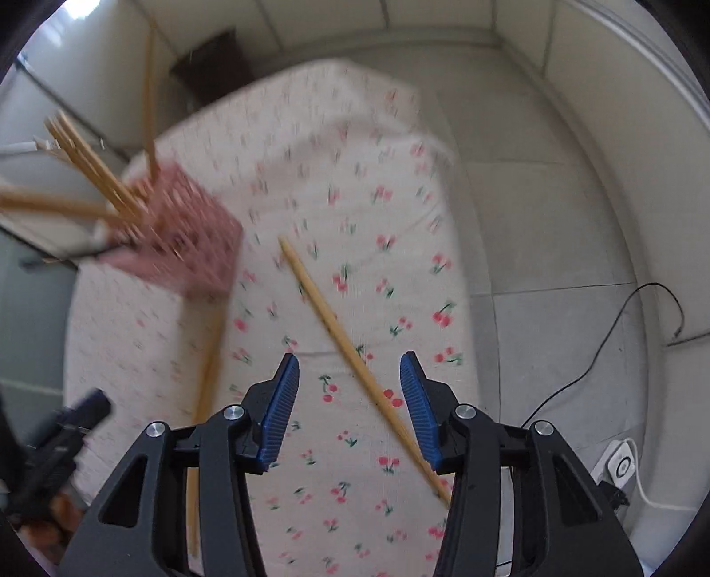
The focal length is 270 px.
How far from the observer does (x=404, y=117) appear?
285mm

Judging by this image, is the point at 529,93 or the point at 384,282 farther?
the point at 529,93

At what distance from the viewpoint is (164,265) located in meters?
0.154

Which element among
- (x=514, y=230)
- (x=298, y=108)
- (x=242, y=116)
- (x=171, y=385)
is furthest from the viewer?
(x=514, y=230)

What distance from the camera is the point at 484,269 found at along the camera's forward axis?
1.423 feet

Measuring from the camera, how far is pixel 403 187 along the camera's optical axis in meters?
0.214

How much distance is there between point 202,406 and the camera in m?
0.196

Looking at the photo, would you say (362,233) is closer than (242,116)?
Yes

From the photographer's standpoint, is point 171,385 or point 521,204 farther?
point 521,204

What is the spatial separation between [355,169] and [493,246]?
33.0cm

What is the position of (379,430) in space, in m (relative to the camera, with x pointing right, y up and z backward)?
(0.020, -0.092, -0.166)

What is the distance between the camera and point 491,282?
0.425m

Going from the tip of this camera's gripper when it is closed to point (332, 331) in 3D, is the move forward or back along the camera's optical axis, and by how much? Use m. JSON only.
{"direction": "forward", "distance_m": 0.063}

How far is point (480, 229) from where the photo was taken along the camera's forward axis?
453 mm

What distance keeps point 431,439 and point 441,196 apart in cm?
19.5

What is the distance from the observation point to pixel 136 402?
22.4 cm

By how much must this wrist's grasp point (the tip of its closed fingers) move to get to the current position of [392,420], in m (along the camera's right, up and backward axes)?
(0.027, -0.047, -0.036)

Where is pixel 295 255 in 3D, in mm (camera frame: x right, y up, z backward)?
(-44, 30, -217)

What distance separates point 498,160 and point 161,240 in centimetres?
61.6

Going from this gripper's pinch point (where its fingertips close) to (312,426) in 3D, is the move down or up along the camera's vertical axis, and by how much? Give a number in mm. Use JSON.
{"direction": "down", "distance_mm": 58}

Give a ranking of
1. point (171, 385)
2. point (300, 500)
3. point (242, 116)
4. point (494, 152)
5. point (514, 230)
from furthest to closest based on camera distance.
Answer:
point (494, 152), point (514, 230), point (242, 116), point (171, 385), point (300, 500)

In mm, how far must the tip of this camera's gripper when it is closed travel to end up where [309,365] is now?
70

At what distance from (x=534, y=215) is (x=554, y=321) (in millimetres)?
211

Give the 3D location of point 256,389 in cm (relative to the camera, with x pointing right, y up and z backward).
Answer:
(-3.3, -3.4, -8.8)

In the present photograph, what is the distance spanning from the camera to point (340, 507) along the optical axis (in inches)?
6.09

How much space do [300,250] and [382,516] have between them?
21.7 cm

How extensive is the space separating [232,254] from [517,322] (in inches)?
16.82
